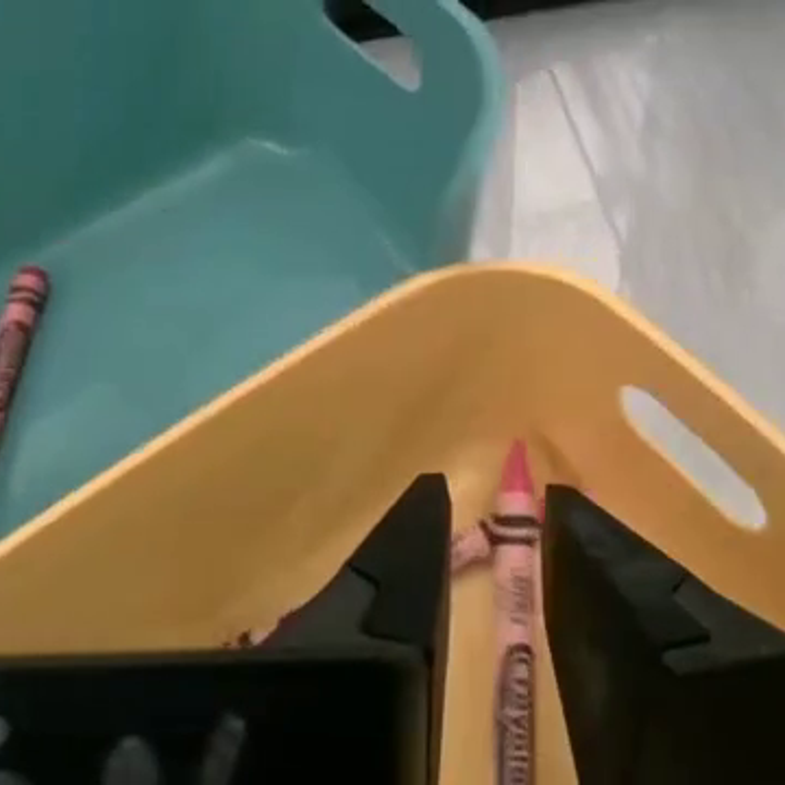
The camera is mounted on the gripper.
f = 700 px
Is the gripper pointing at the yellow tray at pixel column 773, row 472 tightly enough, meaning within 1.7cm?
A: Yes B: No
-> B
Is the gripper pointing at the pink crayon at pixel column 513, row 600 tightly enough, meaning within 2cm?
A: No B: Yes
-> A
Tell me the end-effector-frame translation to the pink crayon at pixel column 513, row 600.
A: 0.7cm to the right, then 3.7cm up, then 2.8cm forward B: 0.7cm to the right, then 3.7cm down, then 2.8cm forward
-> B
